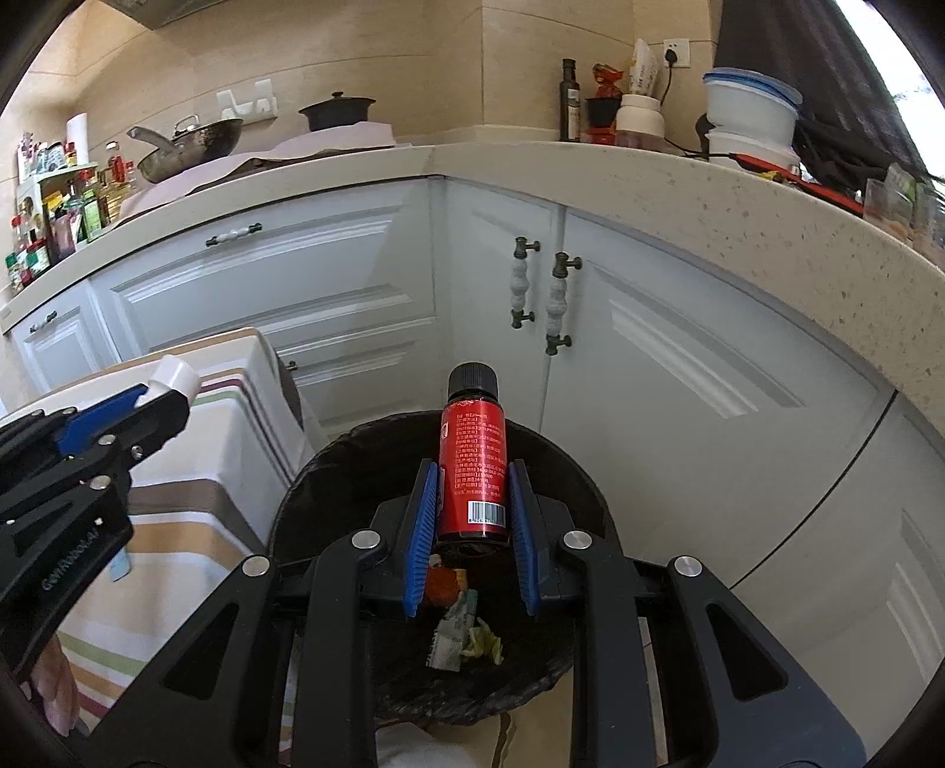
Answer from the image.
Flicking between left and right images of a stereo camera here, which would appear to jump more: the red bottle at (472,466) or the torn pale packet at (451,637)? the red bottle
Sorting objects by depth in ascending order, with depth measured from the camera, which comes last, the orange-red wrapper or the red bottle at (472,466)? the orange-red wrapper
